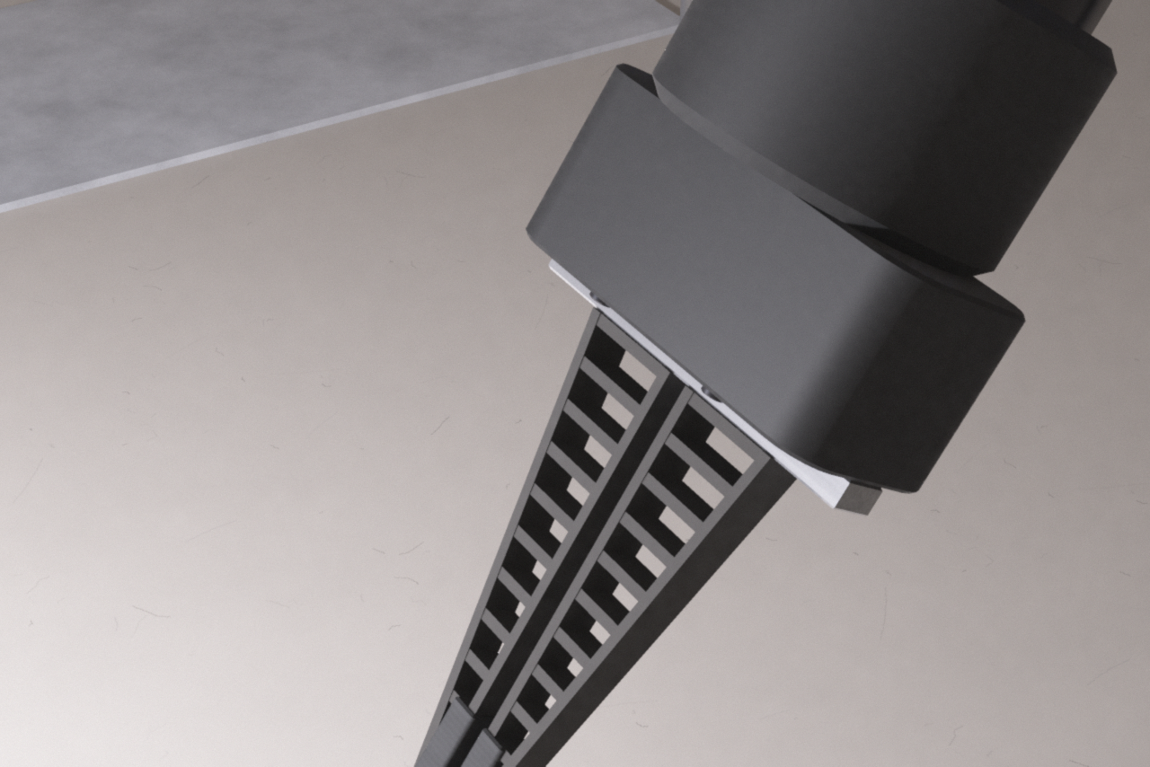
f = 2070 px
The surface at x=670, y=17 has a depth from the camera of one hundred forty-eight centimetres.
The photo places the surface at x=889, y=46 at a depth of thirty-three centimetres.
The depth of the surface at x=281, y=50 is one hundred forty-two centimetres.
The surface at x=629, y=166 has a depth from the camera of thirty-seven centimetres.
